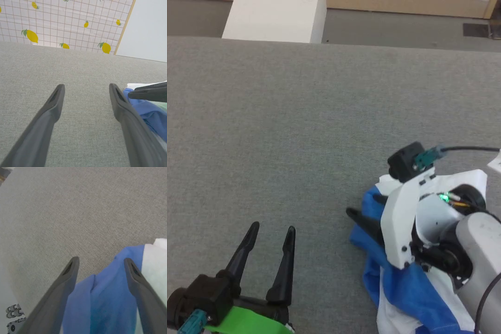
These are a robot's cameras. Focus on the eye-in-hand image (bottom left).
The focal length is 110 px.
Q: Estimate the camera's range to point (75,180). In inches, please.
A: 8.2 inches
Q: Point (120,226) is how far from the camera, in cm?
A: 14.4 centimetres
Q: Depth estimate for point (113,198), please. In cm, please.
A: 16.1 centimetres
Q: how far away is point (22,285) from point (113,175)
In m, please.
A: 0.231 metres
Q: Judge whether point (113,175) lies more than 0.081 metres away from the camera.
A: yes
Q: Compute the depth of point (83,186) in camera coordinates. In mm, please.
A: 194 millimetres
